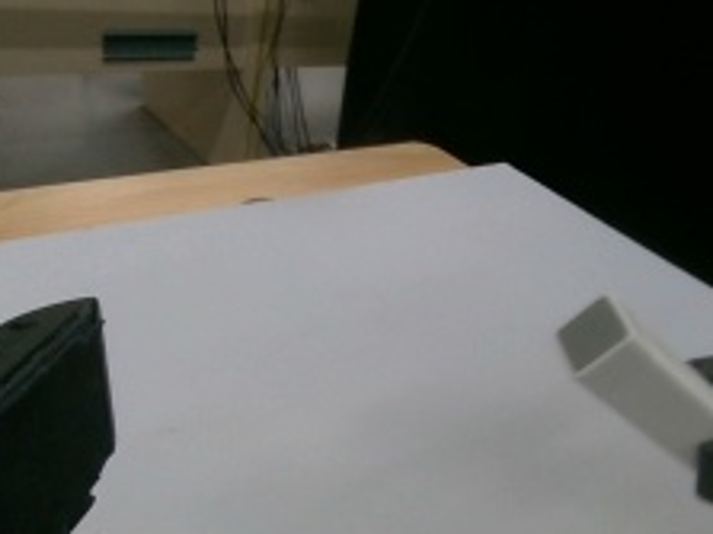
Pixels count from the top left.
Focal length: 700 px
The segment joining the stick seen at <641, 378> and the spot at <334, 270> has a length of twenty-seven centimetres.
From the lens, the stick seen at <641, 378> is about twenty centimetres away.
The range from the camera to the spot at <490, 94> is one hundred thirty-eight centimetres.
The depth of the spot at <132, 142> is one hundred ninety-three centimetres.
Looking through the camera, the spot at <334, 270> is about forty-five centimetres away.
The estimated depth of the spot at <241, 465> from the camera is thirty centimetres.
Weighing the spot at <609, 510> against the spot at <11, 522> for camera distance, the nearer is the spot at <11, 522>.
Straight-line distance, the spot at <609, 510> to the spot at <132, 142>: one hundred eighty-three centimetres.
